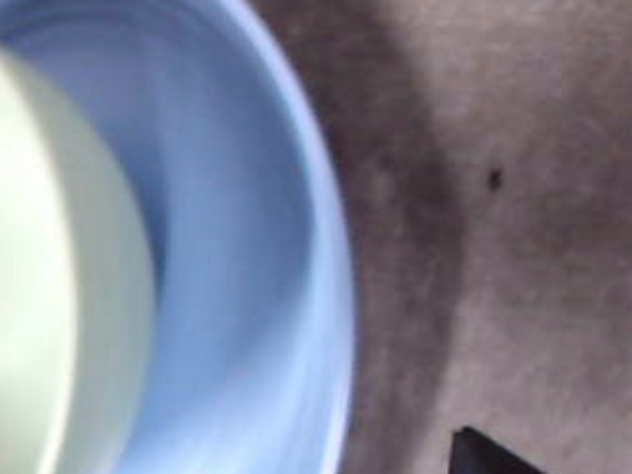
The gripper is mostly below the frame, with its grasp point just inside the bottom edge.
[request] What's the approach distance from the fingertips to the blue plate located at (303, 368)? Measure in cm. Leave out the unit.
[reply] 6.0
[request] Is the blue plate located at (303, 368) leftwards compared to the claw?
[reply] no
